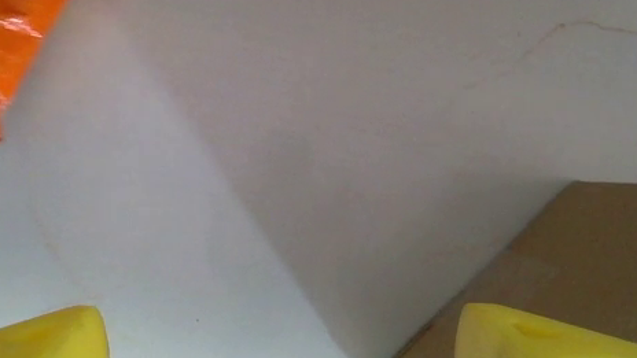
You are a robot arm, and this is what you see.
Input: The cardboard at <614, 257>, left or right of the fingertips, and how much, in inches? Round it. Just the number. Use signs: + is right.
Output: +4
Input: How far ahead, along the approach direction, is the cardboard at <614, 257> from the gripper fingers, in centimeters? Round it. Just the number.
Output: 6
